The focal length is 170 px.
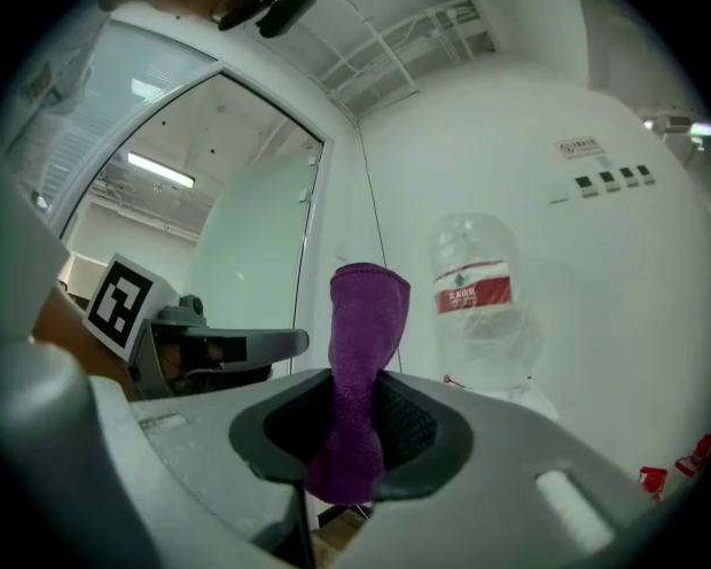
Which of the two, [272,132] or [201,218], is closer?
[272,132]

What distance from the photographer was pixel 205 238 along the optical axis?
95.1 centimetres

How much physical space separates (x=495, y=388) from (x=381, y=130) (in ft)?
5.745

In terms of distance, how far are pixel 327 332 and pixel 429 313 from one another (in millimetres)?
444

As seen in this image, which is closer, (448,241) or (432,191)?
(448,241)

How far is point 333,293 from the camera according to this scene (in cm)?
11.1

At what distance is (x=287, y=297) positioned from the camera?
0.715m

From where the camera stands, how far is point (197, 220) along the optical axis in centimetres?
283.7

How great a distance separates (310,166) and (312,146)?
292 mm

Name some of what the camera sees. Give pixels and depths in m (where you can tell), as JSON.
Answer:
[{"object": "big clear bottle", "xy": [475, 297]}, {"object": "little sign", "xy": [578, 146]}, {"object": "purple cloth", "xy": [365, 332], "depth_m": 0.098}]

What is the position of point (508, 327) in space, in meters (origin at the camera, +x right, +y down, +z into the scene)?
(0.295, 0.084, 0.264)

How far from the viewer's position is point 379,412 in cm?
8.5

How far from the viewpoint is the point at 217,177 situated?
235.1 centimetres

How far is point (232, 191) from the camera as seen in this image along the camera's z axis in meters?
1.072

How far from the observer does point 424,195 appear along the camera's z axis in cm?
75.2

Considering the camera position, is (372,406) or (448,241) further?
(448,241)

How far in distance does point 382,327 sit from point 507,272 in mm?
371

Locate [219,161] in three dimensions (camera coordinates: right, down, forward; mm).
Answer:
(-2291, -2076, 2074)
